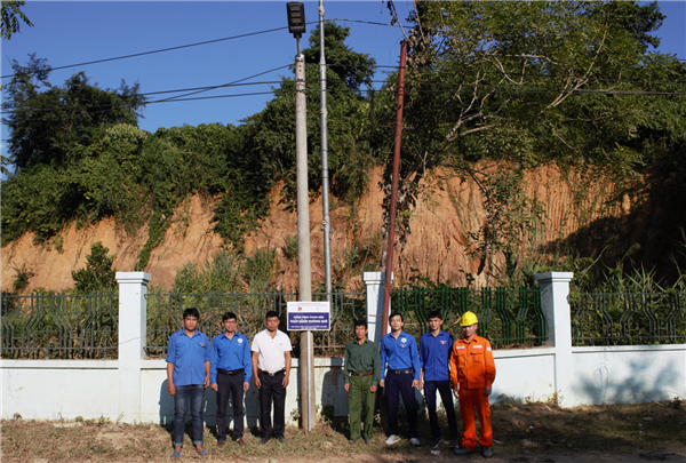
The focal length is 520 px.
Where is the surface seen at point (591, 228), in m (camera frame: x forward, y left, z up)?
(18.61, -8.82, 0.12)

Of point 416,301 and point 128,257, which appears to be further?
point 128,257

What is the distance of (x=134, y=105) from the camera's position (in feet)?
77.2

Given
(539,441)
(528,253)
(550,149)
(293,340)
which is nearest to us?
(539,441)

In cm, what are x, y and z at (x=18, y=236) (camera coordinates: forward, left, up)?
(1911, 1180, -17)

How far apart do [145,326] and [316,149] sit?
10.6 metres

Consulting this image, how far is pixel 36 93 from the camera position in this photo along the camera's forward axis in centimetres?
2075

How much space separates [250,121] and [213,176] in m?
2.32

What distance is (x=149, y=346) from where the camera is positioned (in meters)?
7.60

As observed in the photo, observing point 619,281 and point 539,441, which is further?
point 619,281

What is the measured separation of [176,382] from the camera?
242 inches

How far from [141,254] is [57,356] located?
10007mm

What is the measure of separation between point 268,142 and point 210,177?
2665mm

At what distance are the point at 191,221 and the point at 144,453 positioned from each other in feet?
41.3

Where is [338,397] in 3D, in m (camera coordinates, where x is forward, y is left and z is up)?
(7.34, 0.06, -2.32)

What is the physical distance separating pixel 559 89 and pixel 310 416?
774cm

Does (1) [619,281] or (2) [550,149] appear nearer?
(1) [619,281]

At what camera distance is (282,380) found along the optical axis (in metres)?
6.59

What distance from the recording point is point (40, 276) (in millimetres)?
18281

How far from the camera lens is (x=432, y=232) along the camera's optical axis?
1717 centimetres

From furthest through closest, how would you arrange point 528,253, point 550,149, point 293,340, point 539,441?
point 528,253 → point 550,149 → point 293,340 → point 539,441

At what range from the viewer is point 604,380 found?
323 inches

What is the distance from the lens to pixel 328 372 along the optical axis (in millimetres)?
7340
